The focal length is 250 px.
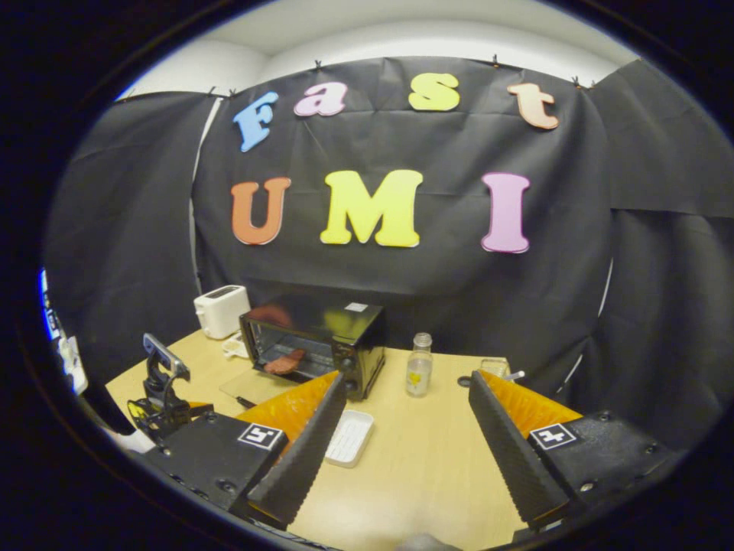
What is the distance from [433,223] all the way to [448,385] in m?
0.570

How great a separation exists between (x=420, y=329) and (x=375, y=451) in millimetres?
543

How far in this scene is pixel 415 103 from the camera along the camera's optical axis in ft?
2.299

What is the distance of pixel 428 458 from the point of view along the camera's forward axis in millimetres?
331

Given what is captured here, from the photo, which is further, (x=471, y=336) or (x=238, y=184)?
(x=238, y=184)

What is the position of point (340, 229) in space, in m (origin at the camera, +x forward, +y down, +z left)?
(0.876, -0.190, 0.099)

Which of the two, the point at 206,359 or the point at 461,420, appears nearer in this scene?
the point at 461,420

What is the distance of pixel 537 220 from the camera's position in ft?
2.135

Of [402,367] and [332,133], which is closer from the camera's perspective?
[402,367]

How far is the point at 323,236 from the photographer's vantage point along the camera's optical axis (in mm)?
898

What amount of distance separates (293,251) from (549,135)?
3.651 feet

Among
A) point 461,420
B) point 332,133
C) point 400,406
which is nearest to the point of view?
point 461,420

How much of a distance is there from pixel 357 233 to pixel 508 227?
51.8 centimetres

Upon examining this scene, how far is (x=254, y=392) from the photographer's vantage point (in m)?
0.535

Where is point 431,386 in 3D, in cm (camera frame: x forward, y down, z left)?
(56.7, 33.3, -16.1)

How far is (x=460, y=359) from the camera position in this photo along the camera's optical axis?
687mm

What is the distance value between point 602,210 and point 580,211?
0.108 m

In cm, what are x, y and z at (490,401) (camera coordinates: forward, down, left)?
(9.3, 7.0, -5.8)

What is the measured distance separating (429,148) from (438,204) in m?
0.242

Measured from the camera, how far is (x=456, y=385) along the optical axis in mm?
560

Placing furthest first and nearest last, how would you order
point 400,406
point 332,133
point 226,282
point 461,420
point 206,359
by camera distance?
point 226,282 > point 332,133 > point 206,359 > point 400,406 > point 461,420

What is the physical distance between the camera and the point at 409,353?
29.41 inches

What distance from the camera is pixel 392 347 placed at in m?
0.887
